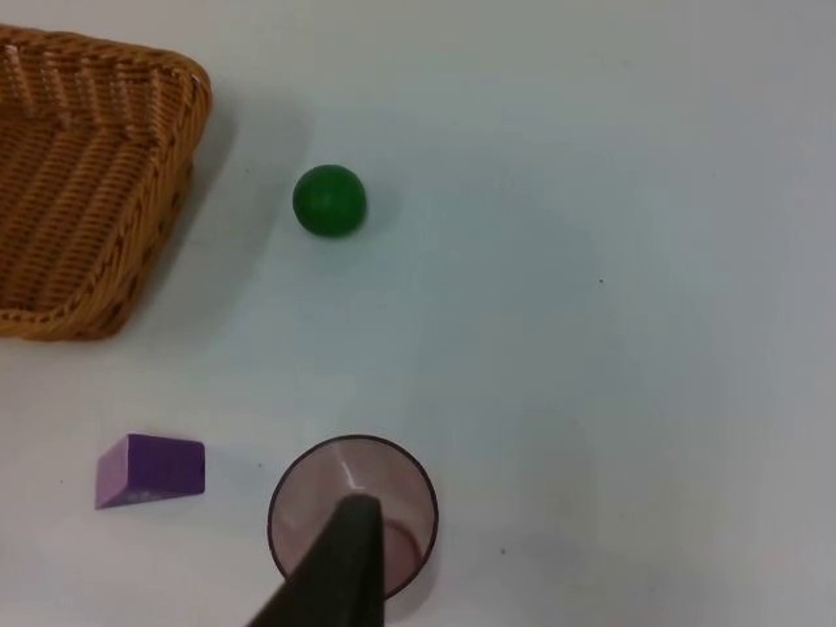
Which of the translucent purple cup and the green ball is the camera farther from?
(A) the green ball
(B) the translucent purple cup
A
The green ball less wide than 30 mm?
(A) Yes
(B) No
B
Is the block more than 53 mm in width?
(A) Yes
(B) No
B
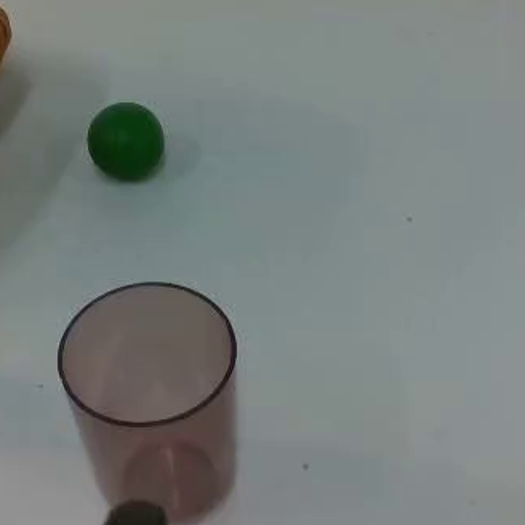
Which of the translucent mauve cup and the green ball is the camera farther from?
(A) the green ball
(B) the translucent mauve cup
A
